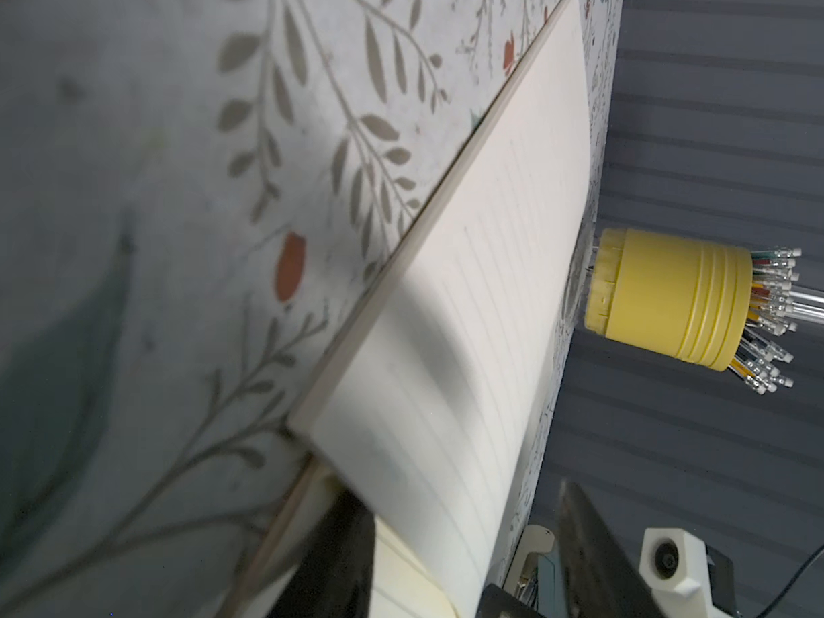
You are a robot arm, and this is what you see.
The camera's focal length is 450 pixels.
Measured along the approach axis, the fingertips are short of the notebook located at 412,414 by 1.5cm.
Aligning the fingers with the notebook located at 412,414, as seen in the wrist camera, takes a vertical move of 0.9cm up.
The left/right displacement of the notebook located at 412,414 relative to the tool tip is 1.2cm to the left.
